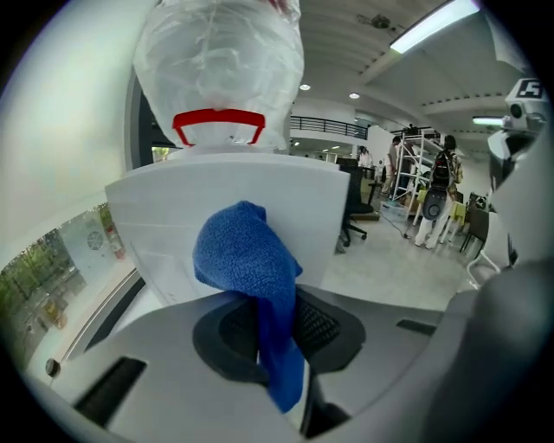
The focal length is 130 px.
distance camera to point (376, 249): 142.4 cm
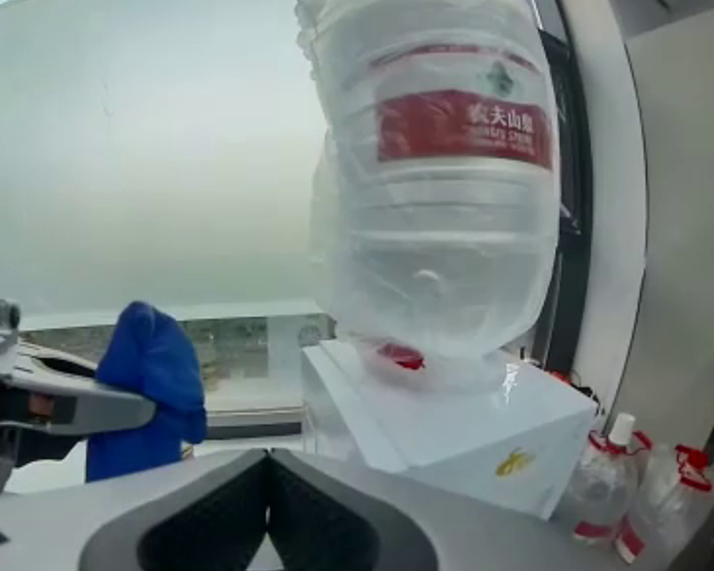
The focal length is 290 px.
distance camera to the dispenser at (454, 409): 28.0 cm
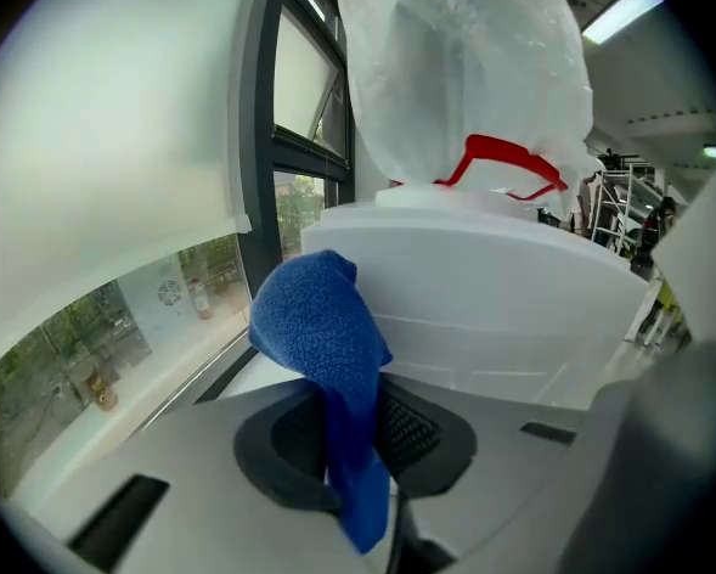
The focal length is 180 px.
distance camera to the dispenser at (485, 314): 9.5 cm
